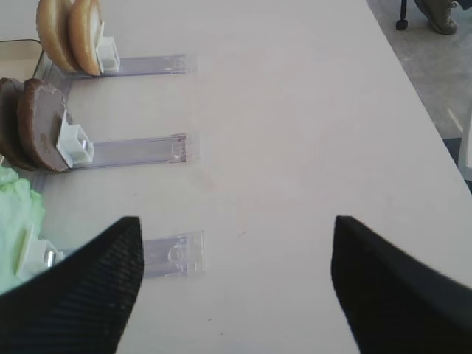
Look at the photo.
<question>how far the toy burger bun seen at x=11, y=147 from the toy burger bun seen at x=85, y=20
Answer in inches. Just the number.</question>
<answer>6.8</answer>
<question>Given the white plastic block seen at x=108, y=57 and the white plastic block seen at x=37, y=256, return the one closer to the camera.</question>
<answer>white plastic block seen at x=37, y=256</answer>
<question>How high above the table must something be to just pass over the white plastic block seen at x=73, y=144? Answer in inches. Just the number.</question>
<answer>1.7</answer>
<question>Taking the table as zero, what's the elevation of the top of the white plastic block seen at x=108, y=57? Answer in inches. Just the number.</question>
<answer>1.8</answer>
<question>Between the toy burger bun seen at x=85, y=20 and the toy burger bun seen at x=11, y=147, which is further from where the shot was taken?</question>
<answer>toy burger bun seen at x=85, y=20</answer>
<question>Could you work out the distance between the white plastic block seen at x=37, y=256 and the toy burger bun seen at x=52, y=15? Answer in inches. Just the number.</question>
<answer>10.4</answer>
